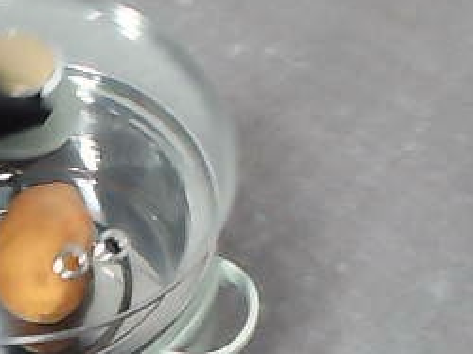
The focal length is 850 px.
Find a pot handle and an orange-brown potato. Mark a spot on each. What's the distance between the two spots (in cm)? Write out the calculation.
Pot handle: pixel (231, 273), depth: about 49.8 cm
Orange-brown potato: pixel (46, 220), depth: about 51.6 cm
Difference in the image plane: about 11.6 cm
Depth difference = 51.6 - 49.8 = 1.8 cm
Distance = sqrt(difference in the image plane^2 + depth difference^2) = sqrt(11.6^2 + 1.8^2) = 11.7 cm
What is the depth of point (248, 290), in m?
0.489
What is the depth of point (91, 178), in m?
0.572
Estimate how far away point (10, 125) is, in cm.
46.2
